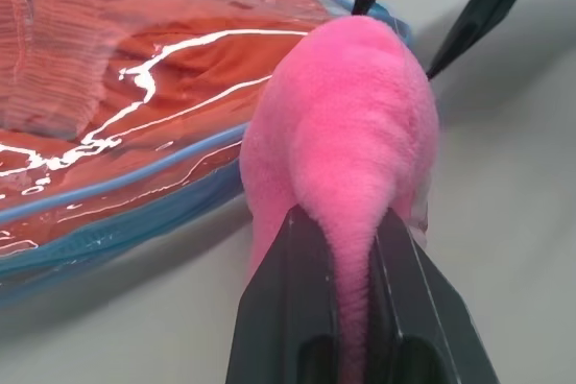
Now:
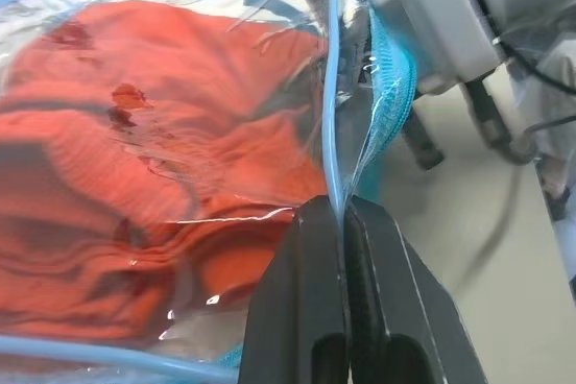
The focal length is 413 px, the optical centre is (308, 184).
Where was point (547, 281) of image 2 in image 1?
out of view
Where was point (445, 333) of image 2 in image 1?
on the gripper
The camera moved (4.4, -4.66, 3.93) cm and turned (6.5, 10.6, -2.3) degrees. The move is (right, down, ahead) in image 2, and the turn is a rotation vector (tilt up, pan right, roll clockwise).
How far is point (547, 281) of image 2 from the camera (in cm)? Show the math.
In image 1: out of view, so can't triangulate
Depth ≈ 20.6 cm
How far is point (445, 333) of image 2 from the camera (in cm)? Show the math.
In image 1: it moves with the camera, so can't triangulate
Depth ≈ 6.0 cm
